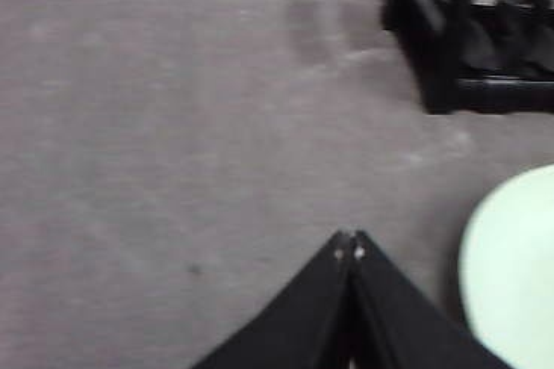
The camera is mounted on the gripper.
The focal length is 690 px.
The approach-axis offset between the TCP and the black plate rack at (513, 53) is 28.2 cm.
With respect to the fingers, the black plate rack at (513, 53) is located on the right.
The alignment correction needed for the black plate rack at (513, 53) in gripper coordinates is 9.5 cm to the right and 3.5 cm down.
